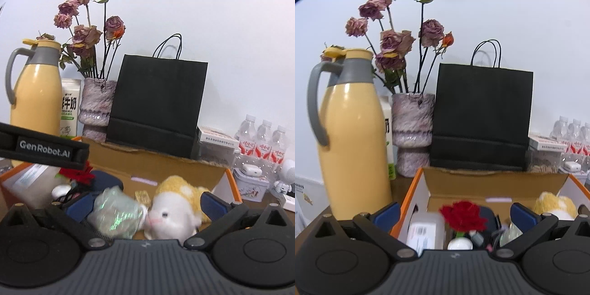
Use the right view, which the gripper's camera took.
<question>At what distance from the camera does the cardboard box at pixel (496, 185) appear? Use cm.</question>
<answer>32.0 cm, roughly.</answer>
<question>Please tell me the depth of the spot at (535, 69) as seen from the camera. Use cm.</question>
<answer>Roughly 45.5 cm from the viewpoint.</answer>
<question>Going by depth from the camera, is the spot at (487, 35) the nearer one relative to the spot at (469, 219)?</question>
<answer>no</answer>
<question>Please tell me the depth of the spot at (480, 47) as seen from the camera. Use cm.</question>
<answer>It's roughly 47.1 cm from the lens.</answer>
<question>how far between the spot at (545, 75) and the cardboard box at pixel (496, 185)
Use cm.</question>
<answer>Looks like 42.4 cm.</answer>
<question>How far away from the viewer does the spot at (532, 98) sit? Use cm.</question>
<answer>48.4 cm or so.</answer>
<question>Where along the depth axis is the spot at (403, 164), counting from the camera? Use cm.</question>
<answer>The camera is 48.3 cm from the spot at (403, 164).</answer>
